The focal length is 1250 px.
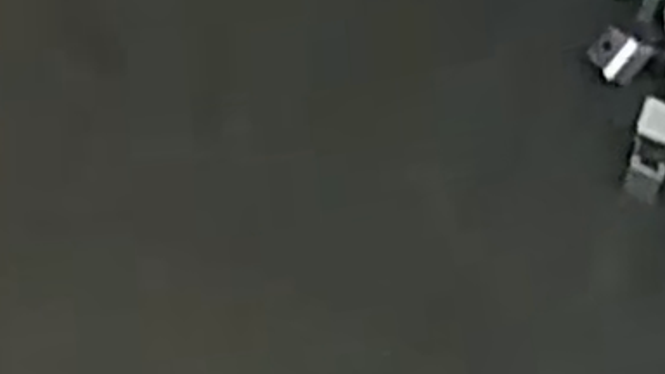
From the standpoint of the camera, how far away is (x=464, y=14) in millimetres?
487

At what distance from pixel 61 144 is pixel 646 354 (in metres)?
0.215

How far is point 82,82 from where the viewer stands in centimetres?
46.9

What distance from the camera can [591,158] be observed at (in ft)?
1.483

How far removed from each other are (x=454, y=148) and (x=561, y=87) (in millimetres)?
49

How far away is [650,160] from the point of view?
0.438 meters

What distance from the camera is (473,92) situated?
46.7cm

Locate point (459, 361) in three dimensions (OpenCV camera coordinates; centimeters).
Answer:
(4.1, 5.6, 40.9)

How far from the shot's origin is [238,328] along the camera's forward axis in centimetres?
41.7

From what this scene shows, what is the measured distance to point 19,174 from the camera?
0.444 metres

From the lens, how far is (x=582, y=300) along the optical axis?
0.423 metres

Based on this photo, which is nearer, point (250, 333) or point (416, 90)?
point (250, 333)

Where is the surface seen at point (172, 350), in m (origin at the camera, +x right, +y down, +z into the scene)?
(-0.053, 0.054, 0.414)

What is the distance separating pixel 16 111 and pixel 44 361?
103mm

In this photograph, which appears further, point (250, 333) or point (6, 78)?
point (6, 78)

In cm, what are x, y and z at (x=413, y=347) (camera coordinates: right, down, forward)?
(2.6, 5.2, 41.2)

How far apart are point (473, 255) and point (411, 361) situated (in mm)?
45

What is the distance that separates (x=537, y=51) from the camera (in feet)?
1.564

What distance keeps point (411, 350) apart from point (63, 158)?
0.143 m

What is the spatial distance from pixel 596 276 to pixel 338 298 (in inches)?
3.44
